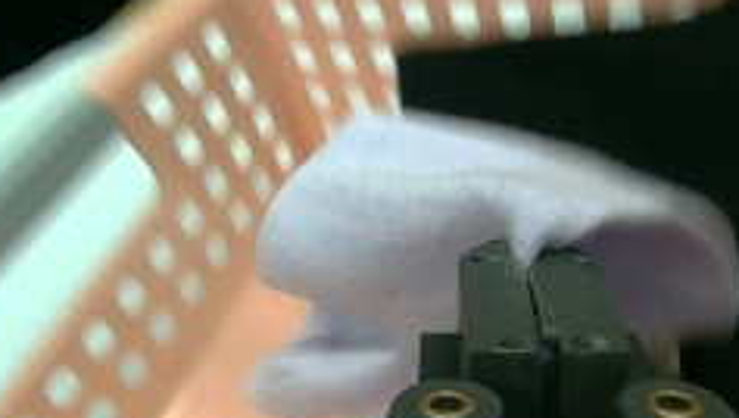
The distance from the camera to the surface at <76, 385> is 7.3 in.
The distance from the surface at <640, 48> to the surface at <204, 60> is 5.0 in.
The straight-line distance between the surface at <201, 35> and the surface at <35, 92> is 9.9 in.
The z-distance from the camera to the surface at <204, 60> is 8.5 in.
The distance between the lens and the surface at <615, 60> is 6.4 in.
